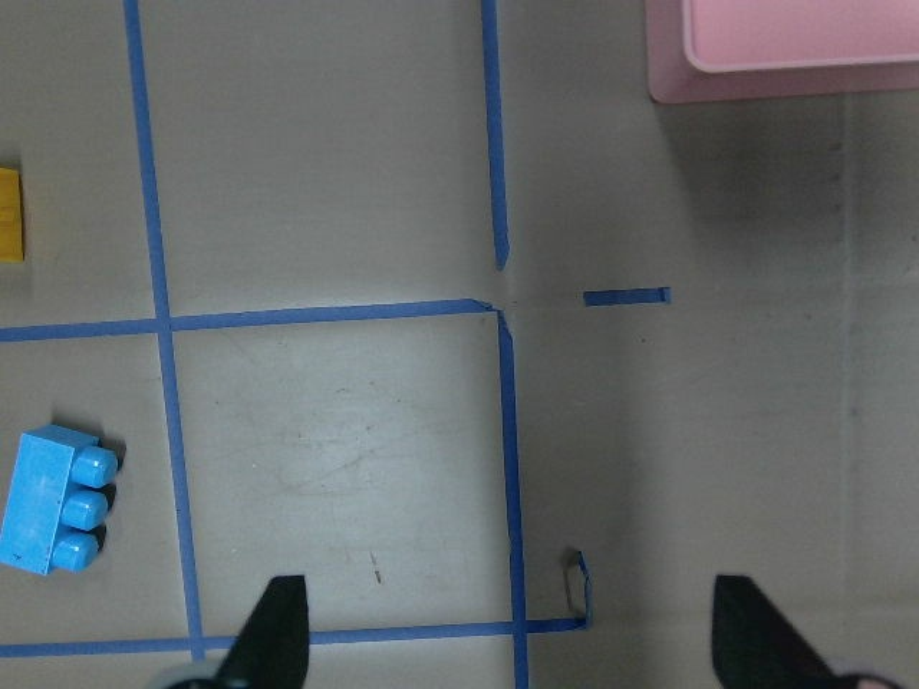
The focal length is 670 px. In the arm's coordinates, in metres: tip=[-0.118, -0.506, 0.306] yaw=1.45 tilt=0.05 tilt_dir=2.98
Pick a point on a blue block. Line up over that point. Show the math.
Blue block: pixel (55, 505)
Spot straight below the gripper: (483, 400)
Gap right in the image: about -0.295 m
Gap up in the image: about -0.063 m
Image right, in the arm's axes = (cos(yaw), sin(yaw)) = (cos(1.45), sin(1.45)) = (0.121, 0.993)
Image up, in the arm's axes = (-sin(yaw), cos(yaw)) = (-0.993, 0.121)
Move = gap right * image right + gap up * image up = -0.295 * (0.121, 0.993) + (-0.063) * (-0.993, 0.121) = (0.027, -0.301) m
Target = tip + move = (-0.118, -0.506) + (0.027, -0.301) = (-0.091, -0.807) m
Length of the move = sqrt(0.027^2 + (-0.301)^2) = 0.302 m
Lined up before the move (within 0.02 m)? 0.302 >= 0.02, so no
